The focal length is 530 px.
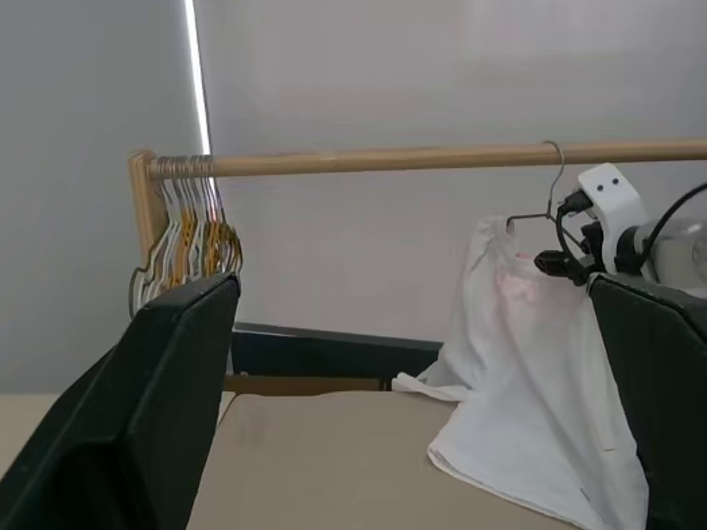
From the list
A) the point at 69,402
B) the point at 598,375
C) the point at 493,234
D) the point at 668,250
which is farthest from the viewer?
the point at 493,234

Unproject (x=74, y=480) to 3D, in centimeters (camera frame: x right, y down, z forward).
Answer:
(-3.3, 2.5, 6.2)

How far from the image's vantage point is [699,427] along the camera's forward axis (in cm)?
7.1

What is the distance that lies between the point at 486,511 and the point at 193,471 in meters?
0.49

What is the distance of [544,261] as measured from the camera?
0.55m

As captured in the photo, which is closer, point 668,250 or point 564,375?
point 668,250

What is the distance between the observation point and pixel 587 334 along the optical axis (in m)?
0.56

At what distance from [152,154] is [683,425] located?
29.89 inches

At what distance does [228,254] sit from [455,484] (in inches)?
20.18

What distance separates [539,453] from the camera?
22.60 inches

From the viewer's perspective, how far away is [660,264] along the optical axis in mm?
401

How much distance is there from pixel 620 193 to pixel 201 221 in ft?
1.79

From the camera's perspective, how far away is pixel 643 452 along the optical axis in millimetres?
86

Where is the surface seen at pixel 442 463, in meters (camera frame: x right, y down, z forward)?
(0.097, 0.219, 0.582)

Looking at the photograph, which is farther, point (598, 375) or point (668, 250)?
point (598, 375)

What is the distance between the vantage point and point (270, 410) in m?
0.73

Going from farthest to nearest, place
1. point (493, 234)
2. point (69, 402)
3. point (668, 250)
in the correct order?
point (493, 234)
point (668, 250)
point (69, 402)

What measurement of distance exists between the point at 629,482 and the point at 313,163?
20.96 inches

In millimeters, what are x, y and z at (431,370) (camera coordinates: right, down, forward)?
(109, 149, 750)

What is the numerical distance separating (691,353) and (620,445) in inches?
20.10

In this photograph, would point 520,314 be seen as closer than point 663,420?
No

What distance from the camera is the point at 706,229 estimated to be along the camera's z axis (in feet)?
1.17

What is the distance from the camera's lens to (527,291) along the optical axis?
641mm
